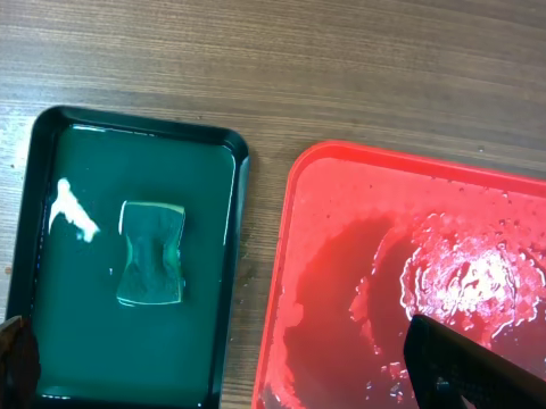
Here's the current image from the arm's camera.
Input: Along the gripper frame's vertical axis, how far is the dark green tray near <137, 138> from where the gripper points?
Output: Down: 2.5 centimeters
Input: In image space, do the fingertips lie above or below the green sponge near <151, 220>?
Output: Below
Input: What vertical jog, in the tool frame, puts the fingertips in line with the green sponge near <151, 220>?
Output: Down: 8.4 centimeters
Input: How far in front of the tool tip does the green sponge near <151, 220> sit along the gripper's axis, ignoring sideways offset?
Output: 21.6 centimeters
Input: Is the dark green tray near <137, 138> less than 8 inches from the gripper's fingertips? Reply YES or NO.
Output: NO
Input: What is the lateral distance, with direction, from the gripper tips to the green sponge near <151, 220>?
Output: Left: 6.2 centimeters
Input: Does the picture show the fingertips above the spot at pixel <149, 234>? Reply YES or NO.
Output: NO
